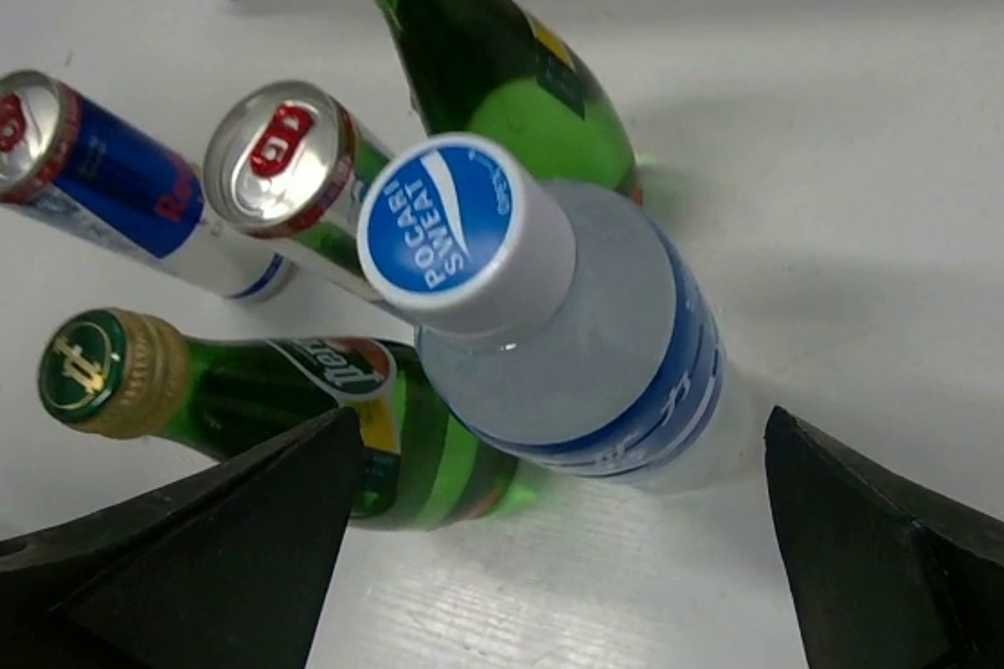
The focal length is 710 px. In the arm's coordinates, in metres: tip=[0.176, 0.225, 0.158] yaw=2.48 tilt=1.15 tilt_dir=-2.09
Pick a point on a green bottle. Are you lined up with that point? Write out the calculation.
Green bottle: pixel (125, 374)
Going straight down, the gripper lands at: (559, 431)
Error right in the image: about -0.083 m
Error up in the image: about 0.010 m
Image right, in the arm's axes = (cos(yaw), sin(yaw)) = (cos(2.48), sin(2.48)) = (-0.789, 0.614)
Image up, in the arm's axes = (-sin(yaw), cos(yaw)) = (-0.614, -0.789)
Move = error right * image right + error up * image up = -0.083 * (-0.789, 0.614) + 0.010 * (-0.614, -0.789) = (0.059, -0.059) m
Goal = tip + move = (0.176, 0.225) + (0.059, -0.059) = (0.235, 0.166) m
Length of the move = sqrt(0.059^2 + (-0.059)^2) = 0.083 m
Lined up (within 0.02 m)? 0.083 >= 0.02, so no
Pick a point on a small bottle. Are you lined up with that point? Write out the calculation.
Small bottle: pixel (573, 347)
Going straight down, the gripper lands at: (559, 431)
Error right in the image: about 0.013 m
Error up in the image: about 0.010 m
Image right, in the arm's axes = (cos(yaw), sin(yaw)) = (cos(2.48), sin(2.48)) = (-0.789, 0.614)
Image up, in the arm's axes = (-sin(yaw), cos(yaw)) = (-0.614, -0.789)
Move = error right * image right + error up * image up = 0.013 * (-0.789, 0.614) + 0.010 * (-0.614, -0.789) = (-0.016, 0.000) m
Goal = tip + move = (0.176, 0.225) + (-0.016, 0.000) = (0.160, 0.225) m
Length of the move = sqrt((-0.016)^2 + 0.000^2) = 0.016 m
Lined up (within 0.02 m)? 0.016 < 0.02, so yes
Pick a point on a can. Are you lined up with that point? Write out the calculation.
Can: pixel (76, 168)
Going straight down, the gripper lands at: (559, 431)
Error right in the image: about -0.201 m
Error up in the image: about 0.107 m
Image right, in the arm's axes = (cos(yaw), sin(yaw)) = (cos(2.48), sin(2.48)) = (-0.789, 0.614)
Image up, in the arm's axes = (-sin(yaw), cos(yaw)) = (-0.614, -0.789)
Move = error right * image right + error up * image up = -0.201 * (-0.789, 0.614) + 0.107 * (-0.614, -0.789) = (0.093, -0.208) m
Goal = tip + move = (0.176, 0.225) + (0.093, -0.208) = (0.269, 0.017) m
Length of the move = sqrt(0.093^2 + (-0.208)^2) = 0.228 m
Lined up (within 0.02 m)? 0.228 >= 0.02, so no
